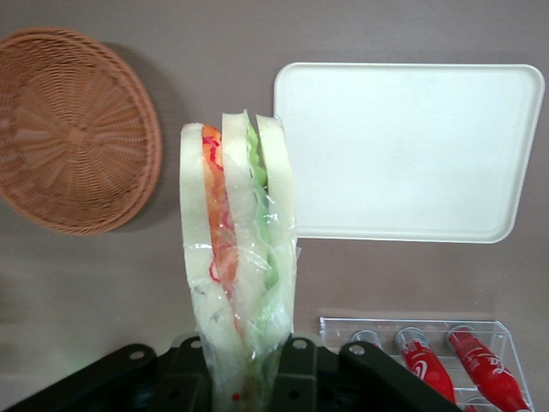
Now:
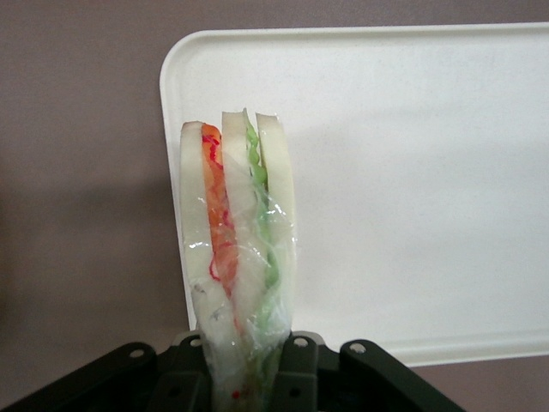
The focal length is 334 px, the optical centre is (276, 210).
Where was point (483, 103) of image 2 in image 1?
[431, 101]
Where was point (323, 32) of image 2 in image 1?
[352, 63]
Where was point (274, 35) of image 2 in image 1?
[329, 64]
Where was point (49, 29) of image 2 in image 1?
[229, 58]
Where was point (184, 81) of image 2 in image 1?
[285, 83]
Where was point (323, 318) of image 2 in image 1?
[341, 209]
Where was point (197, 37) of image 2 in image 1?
[294, 64]
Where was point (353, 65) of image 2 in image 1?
[365, 79]
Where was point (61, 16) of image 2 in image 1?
[235, 53]
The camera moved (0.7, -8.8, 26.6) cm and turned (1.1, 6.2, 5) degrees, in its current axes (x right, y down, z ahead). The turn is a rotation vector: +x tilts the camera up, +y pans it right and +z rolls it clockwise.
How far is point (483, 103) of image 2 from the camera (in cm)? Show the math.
Match in image 1: (431, 101)
Lens distortion: small
Corrected for the turn = (431, 101) rotated by (-1.1, -6.2, -5) degrees = (379, 101)
Parallax in x = 379 - 483 = -104 px
Pixels from centre = 379 - 276 = 103 px
Depth = (focal length * move right - pixels from centre * move ahead) / parallax = (334 * 0.7 - 103 * 26.6) / (-104) = (233.8 - 2739.8) / (-104) = -2506 / (-104) = 24.1 cm
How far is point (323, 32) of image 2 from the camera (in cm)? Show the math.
Match in image 1: (352, 63)
Lens distortion: small
Corrected for the turn = (352, 63) rotated by (-1.1, -6.2, -5) degrees = (302, 69)
Parallax in y = 69 - 32 = 37 px
Pixels from centre = 69 - 210 = -141 px
Depth = (focal length * move down - pixels from centre * move ahead) / parallax = (334 * (-8.8) - (-141) * 26.6) / 37 = (-2939.2 - (-3750.6)) / 37 = 811.4 / 37 = 21.9 cm
